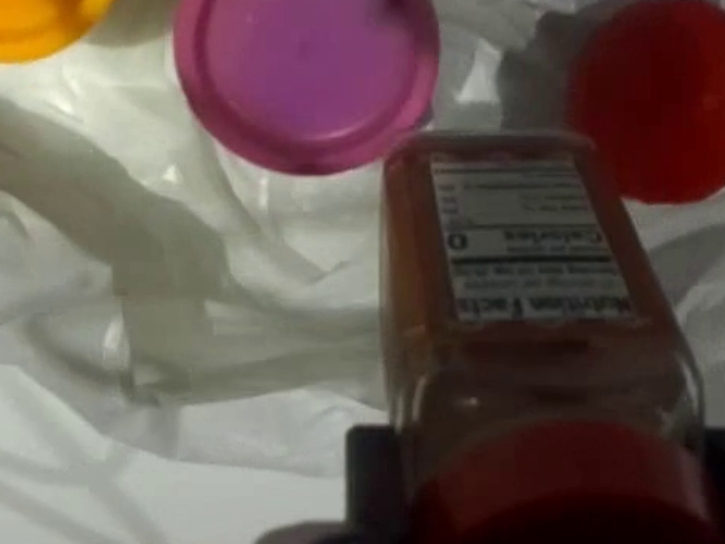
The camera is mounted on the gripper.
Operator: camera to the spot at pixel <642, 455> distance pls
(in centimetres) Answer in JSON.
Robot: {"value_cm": 13.9}
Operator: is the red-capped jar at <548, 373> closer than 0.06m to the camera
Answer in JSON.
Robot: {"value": false}
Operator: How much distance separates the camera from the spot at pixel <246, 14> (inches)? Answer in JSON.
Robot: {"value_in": 8.5}
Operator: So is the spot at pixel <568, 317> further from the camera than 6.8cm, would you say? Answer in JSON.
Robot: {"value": true}
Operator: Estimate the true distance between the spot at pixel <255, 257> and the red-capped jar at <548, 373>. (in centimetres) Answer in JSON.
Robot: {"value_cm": 14.3}
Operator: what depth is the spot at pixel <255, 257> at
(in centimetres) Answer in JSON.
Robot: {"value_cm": 28.8}
